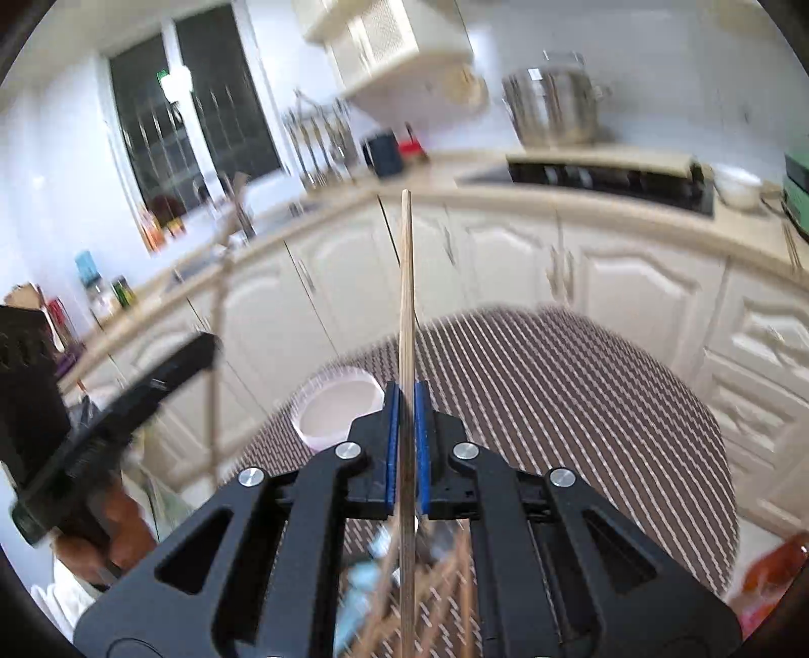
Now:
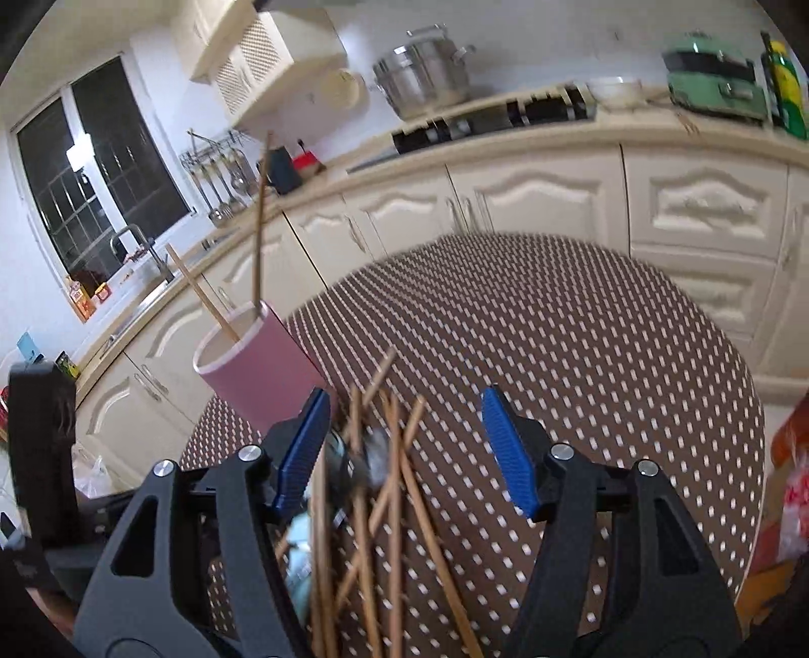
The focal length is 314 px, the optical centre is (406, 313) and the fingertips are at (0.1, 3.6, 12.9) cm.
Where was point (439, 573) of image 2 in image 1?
[465, 637]
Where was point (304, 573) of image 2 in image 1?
[356, 608]
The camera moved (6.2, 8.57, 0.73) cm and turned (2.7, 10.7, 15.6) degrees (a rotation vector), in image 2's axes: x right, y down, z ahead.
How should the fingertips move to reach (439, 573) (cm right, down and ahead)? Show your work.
Same point in image 1: (465, 637)
Lens distortion: too large to triangulate
Estimated depth: about 12.5 cm
Right of the camera: about 1.8 cm
Down from the camera: about 14.0 cm
Offset = (right, down, depth) - fingertips = (1.8, 14.0, 12.5) - (0.1, 3.6, 12.9) = (1.7, 10.4, -0.4) cm
Is that point where the fingertips would close? no
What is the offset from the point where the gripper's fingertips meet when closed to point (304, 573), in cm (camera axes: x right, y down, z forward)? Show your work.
Same point in image 1: (356, 608)
Lens distortion: too large to triangulate
Estimated depth: about 14.0 cm
Right of the camera: about -6.5 cm
Down from the camera: about 16.6 cm
Offset = (right, down, depth) - fingertips = (-6.5, 16.6, 14.0) - (0.1, 3.6, 12.9) = (-6.6, 13.0, 1.1) cm
Is that point where the fingertips would close? no
